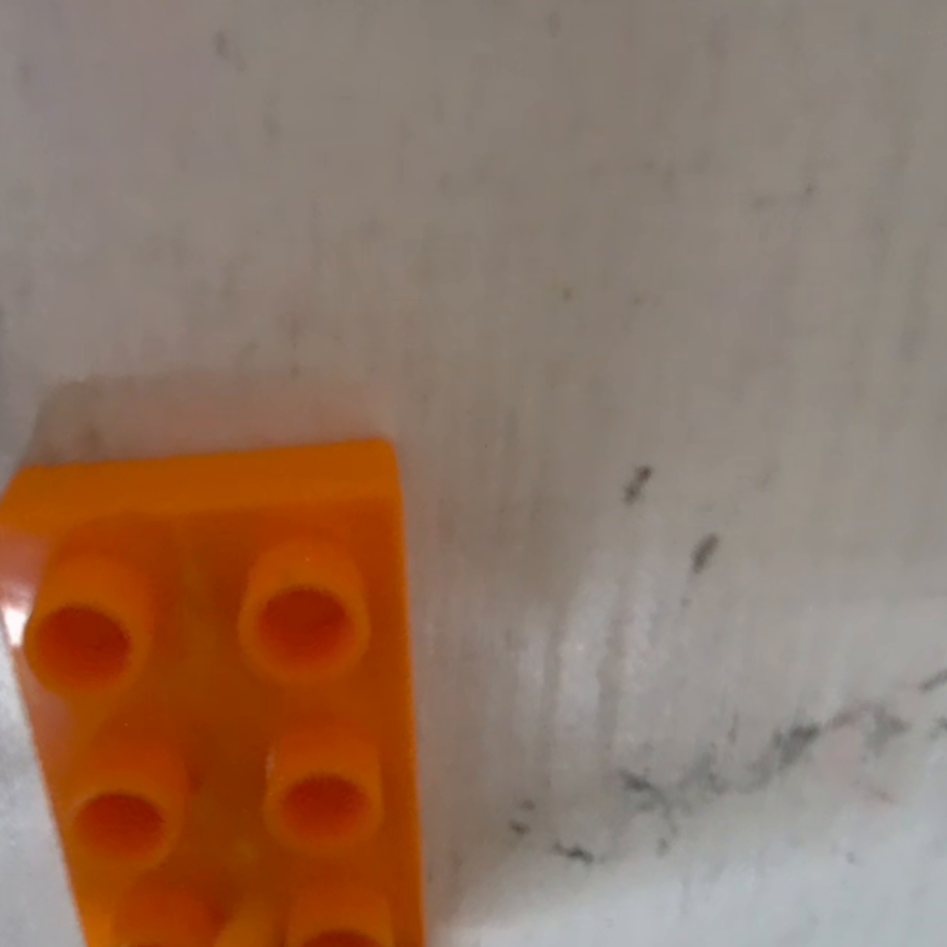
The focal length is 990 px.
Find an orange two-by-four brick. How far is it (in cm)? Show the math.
Pixel: (200, 585)
Edge pixels: (52, 805), (414, 776)
Apparent span = sqrt((414 - 52)**2 + (805 - 776)**2) = 363 px
Real span ~ 3.0 cm
Distance = focal length * real span / apparent span = 990 * 3.0 / 363 = 8.2 cm
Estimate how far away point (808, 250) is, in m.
0.083
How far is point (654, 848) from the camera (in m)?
0.108
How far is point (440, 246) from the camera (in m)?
0.081
